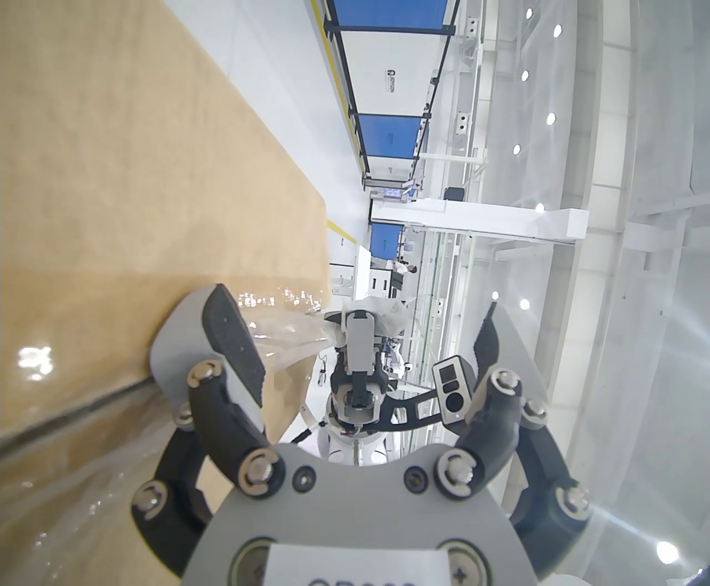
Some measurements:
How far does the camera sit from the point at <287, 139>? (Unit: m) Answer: 1.90 metres.
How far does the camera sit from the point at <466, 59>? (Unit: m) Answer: 5.16 metres.
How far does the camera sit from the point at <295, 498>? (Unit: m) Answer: 0.06 metres.
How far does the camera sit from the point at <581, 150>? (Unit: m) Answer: 4.47 metres.
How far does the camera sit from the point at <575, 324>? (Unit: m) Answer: 4.74 metres.
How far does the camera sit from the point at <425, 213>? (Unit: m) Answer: 5.49 metres.
